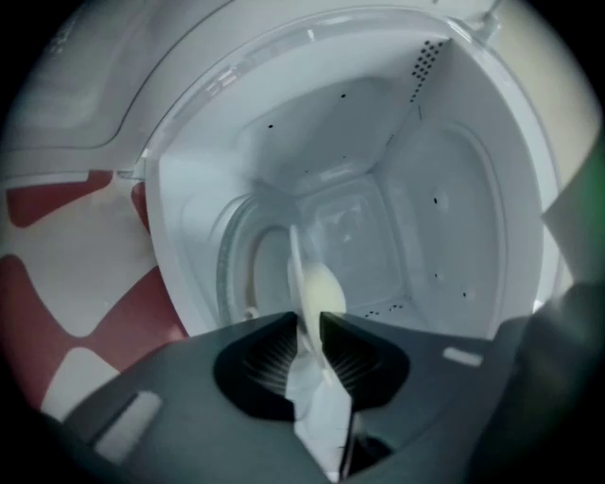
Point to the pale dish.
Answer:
[317,289]

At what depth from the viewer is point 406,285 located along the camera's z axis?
0.259 metres

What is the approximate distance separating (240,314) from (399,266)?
0.306 m

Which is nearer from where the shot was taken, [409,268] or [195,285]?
[195,285]

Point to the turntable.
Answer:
(240, 275)

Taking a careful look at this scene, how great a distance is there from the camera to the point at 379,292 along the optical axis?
0.942ft

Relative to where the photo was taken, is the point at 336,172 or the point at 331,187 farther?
the point at 331,187

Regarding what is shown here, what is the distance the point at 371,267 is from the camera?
0.287 metres

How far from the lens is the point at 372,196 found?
10.61 inches

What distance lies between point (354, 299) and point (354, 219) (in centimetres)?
17.7

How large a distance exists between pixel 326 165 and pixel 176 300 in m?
0.237

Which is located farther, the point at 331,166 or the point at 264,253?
the point at 331,166

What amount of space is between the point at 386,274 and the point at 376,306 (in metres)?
0.076

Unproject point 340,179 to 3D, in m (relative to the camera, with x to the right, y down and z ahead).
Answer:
(0.071, -0.122, 0.261)

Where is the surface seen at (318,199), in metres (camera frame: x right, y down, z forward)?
(0.028, -0.086, 0.288)

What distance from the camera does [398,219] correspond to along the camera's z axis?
232 mm

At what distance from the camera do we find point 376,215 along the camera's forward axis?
0.897ft

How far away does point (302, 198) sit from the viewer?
283 millimetres

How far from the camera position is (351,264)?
29.7 centimetres
